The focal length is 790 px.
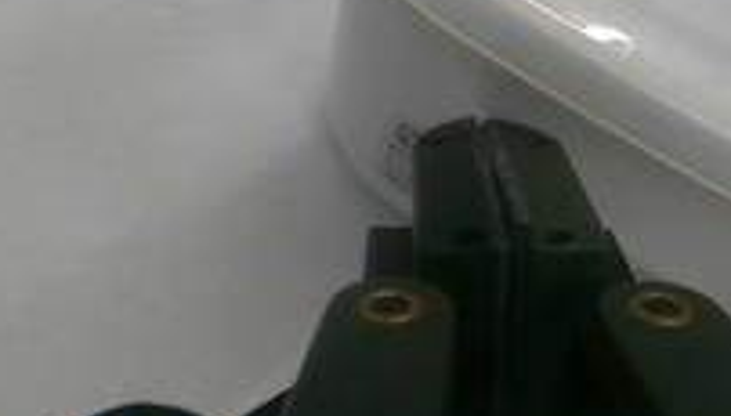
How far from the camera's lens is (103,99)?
0.147 m

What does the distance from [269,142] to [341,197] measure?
17 mm

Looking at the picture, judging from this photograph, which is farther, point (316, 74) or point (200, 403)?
point (316, 74)

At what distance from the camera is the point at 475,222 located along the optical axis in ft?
0.282

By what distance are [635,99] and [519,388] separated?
0.037 meters

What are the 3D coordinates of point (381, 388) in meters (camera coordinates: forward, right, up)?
(0.065, 0.001, -0.015)

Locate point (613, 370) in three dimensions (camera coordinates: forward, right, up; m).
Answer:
(0.069, 0.022, -0.015)

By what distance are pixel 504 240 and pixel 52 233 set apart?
8.4 cm

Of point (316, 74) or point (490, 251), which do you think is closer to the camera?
point (490, 251)

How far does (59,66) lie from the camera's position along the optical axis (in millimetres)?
149

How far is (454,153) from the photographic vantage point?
0.102 metres

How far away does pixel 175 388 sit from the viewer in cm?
12.6

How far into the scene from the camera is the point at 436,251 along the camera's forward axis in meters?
0.082

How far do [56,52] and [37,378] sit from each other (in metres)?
0.061

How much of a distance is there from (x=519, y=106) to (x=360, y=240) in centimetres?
4.7

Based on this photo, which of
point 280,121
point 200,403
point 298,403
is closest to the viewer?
point 298,403

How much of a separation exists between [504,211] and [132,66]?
9.0cm

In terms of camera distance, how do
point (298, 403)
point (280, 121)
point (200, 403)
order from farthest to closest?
point (280, 121) > point (200, 403) > point (298, 403)

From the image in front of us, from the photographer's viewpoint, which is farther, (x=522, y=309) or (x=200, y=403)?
(x=200, y=403)

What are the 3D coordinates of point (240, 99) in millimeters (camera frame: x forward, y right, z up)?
(152, -23, 21)

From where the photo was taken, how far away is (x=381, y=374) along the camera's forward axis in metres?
0.066

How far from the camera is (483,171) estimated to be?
0.320 feet

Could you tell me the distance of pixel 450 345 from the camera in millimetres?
70
